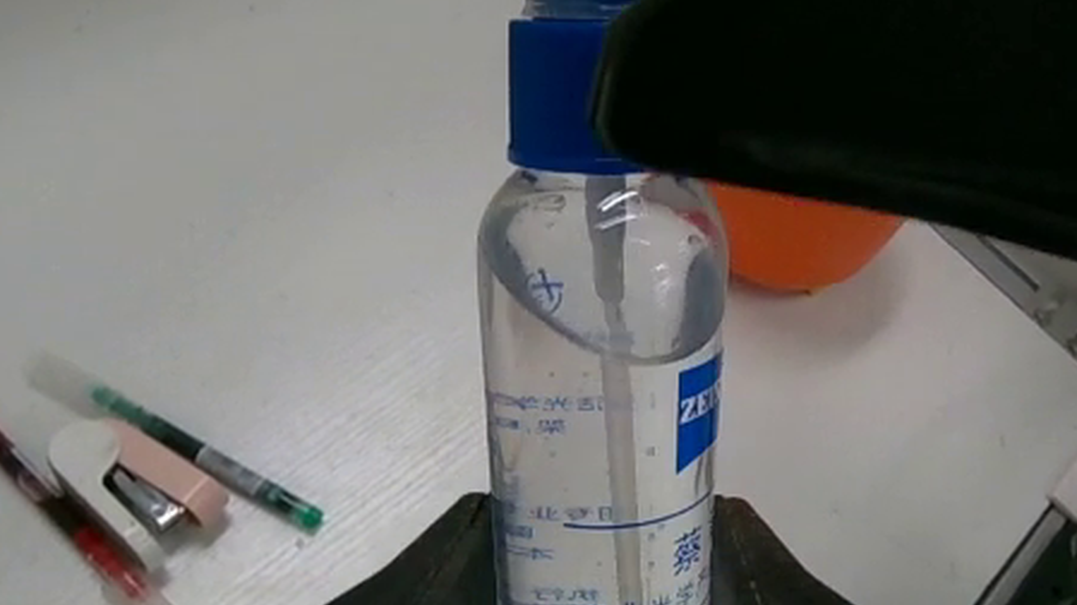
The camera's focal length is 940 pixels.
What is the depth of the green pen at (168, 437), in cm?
41.5
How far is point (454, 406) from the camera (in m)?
0.46
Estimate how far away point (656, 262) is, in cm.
10.8
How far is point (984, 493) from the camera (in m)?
0.53
